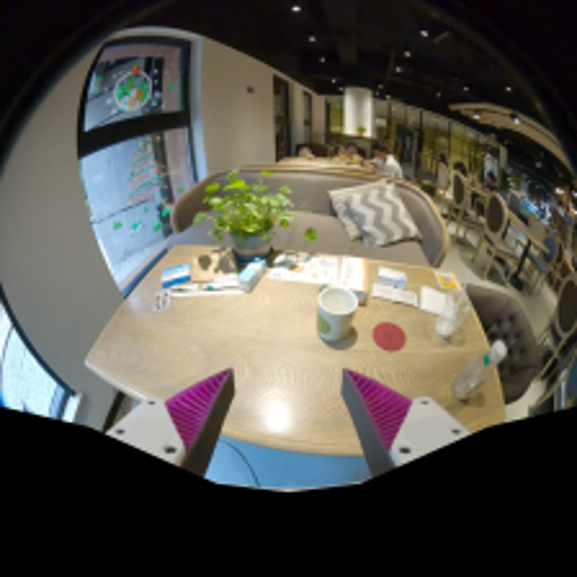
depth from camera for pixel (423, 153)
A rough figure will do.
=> Approximately 453 centimetres.
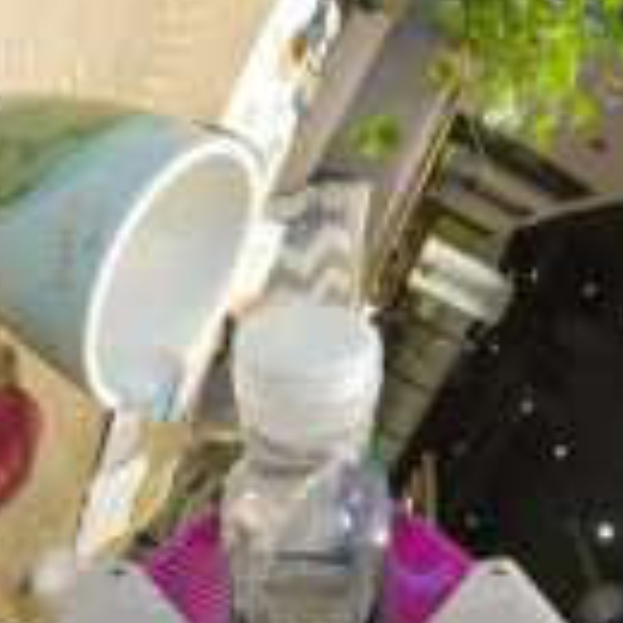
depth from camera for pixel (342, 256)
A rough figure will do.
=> Approximately 123 centimetres.
